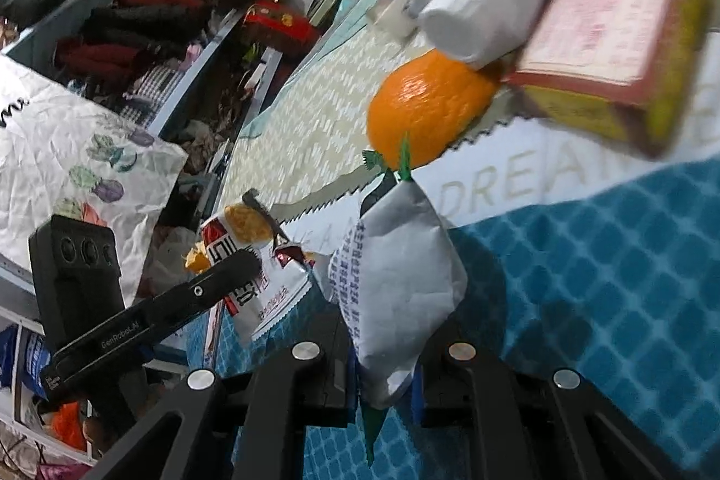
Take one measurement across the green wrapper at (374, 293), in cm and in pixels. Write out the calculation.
Real size ≈ 3.2 cm
Edge pixels: (325, 266), (436, 327)
Apparent size = sqrt((436 - 325)^2 + (327 - 266)^2) = 127 px
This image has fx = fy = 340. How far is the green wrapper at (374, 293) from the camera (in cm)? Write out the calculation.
Depth = focal length * real size / apparent size = 340 * 3.2 / 127 = 8.6 cm
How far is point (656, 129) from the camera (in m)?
0.070
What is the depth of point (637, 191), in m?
0.079
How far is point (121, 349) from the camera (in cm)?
10.1
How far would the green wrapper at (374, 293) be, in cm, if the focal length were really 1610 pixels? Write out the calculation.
Depth = focal length * real size / apparent size = 1610 * 3.2 / 127 = 40.6 cm
